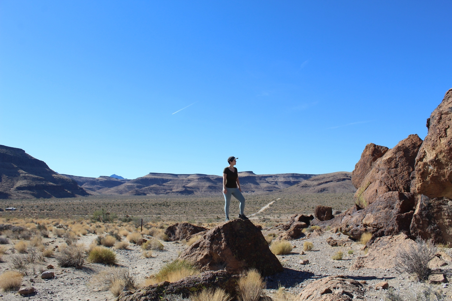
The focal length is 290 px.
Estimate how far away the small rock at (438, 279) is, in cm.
570.7
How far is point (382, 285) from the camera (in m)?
5.750
